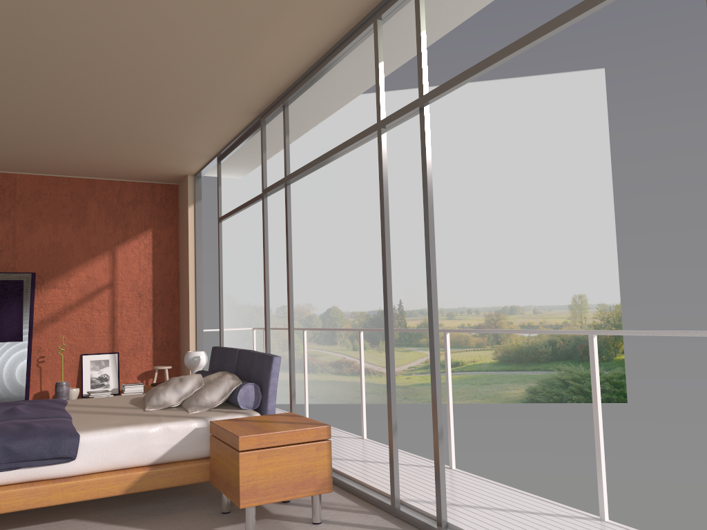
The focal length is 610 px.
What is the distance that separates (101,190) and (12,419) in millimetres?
4813

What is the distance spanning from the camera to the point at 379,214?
24.9m

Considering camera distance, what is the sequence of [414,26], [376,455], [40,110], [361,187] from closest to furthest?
[414,26] < [376,455] < [40,110] < [361,187]

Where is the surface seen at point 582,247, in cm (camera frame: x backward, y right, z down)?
(-2320, 867, -67)

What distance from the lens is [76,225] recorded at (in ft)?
26.4

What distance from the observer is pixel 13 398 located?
280 inches

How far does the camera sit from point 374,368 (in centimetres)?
2450

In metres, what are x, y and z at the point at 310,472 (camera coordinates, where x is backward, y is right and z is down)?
(-3.54, -0.25, 1.20)

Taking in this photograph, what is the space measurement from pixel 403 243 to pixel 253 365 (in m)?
20.2

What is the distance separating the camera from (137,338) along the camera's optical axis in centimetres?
827

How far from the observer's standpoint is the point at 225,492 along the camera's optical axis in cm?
358

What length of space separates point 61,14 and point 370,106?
72.8 ft

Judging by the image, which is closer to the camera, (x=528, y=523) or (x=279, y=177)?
(x=528, y=523)

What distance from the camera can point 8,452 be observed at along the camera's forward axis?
344 centimetres

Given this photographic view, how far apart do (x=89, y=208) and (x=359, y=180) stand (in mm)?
17697

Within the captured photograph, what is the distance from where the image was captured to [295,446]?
351 centimetres

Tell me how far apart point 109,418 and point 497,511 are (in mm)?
2569

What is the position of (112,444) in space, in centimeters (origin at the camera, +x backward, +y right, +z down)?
(-372, -147, 109)

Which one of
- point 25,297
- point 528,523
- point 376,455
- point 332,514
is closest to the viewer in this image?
point 528,523

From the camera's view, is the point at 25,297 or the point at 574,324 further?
the point at 574,324

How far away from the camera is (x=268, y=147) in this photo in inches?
276

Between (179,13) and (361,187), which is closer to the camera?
(179,13)

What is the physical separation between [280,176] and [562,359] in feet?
44.3
